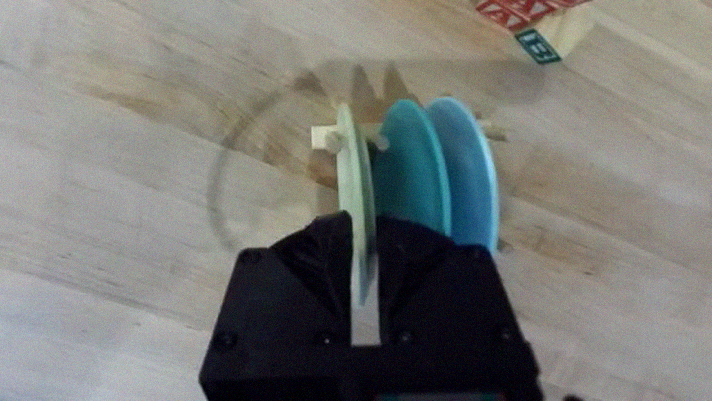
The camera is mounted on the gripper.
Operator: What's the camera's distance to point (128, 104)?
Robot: 27.1 cm
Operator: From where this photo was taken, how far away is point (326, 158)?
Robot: 29.2 cm
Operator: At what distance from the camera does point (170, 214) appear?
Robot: 28.9 cm
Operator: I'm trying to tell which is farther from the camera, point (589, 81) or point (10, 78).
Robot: point (589, 81)
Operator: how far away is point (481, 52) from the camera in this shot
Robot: 28.9 cm
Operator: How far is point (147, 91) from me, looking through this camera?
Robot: 27.1 cm
